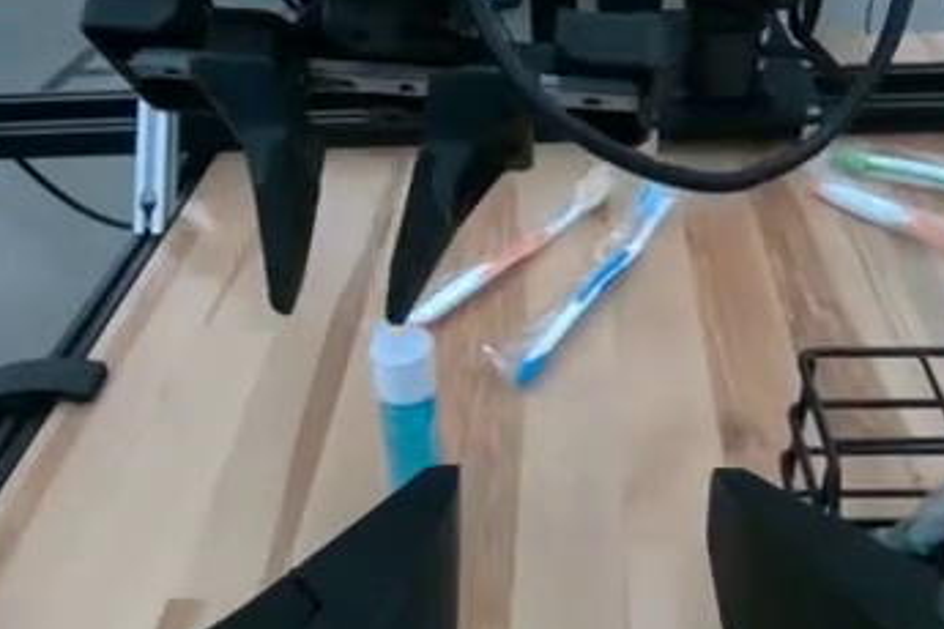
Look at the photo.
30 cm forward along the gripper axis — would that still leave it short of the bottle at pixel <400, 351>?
no

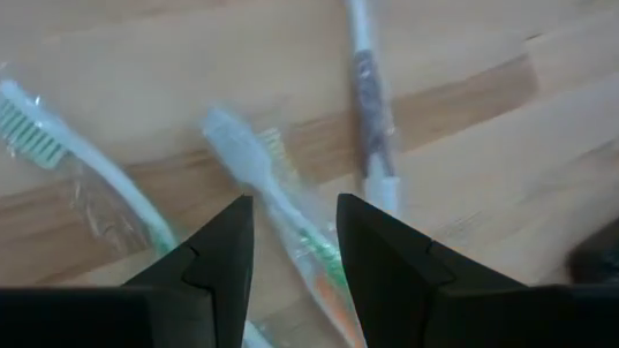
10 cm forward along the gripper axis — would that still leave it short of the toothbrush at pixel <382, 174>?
no

